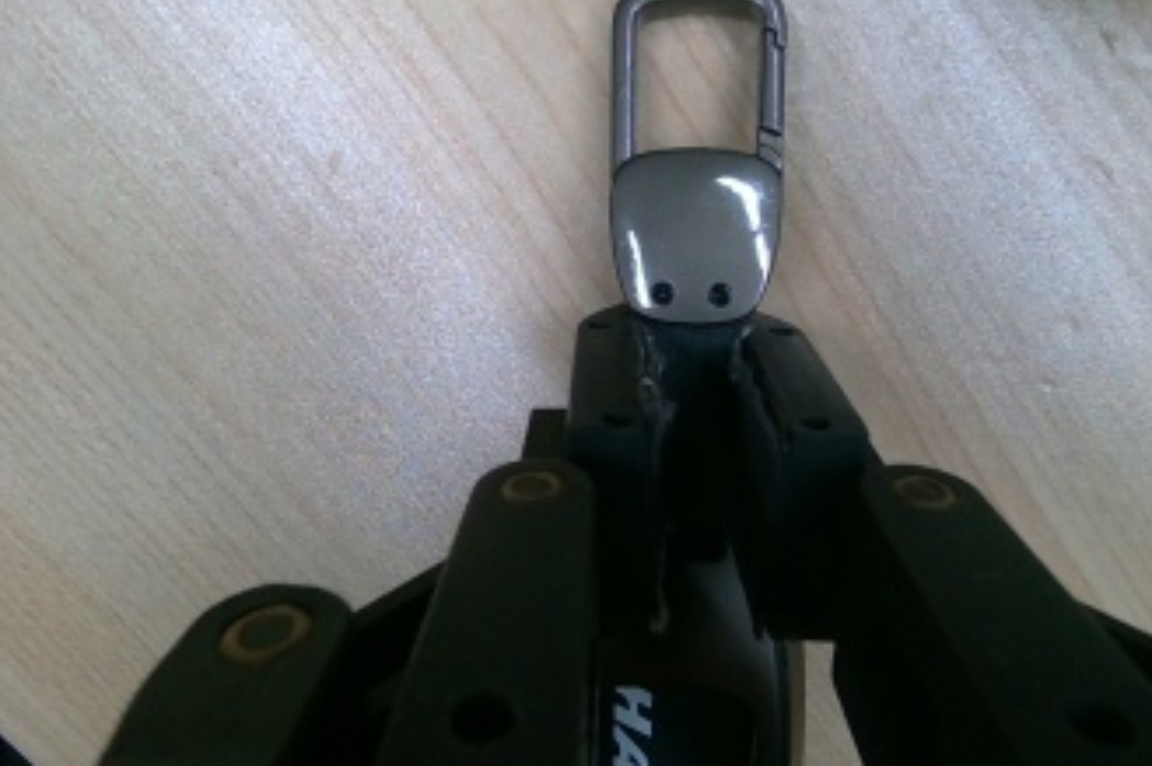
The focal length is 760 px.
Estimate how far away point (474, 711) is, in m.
0.049
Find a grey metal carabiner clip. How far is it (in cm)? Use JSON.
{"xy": [702, 134], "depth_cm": 9.2}
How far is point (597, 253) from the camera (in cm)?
10.5
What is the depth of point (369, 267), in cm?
10.6
